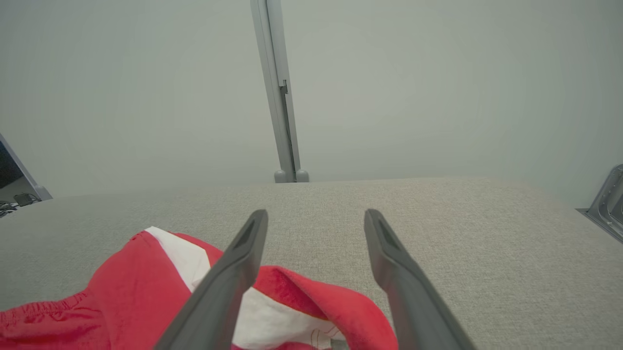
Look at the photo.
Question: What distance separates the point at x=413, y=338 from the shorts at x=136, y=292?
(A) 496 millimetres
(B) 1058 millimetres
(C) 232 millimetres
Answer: (C) 232 millimetres

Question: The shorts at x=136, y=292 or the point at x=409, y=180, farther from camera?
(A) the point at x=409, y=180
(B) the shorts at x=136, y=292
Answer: (A) the point at x=409, y=180

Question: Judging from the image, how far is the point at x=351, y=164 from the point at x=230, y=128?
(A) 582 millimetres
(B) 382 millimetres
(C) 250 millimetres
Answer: (B) 382 millimetres

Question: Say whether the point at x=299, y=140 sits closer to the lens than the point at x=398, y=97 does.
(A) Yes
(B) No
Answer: (B) No

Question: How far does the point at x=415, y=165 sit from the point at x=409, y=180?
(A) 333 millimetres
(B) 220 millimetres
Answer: (A) 333 millimetres

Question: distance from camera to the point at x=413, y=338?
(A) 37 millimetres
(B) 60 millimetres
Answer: (B) 60 millimetres

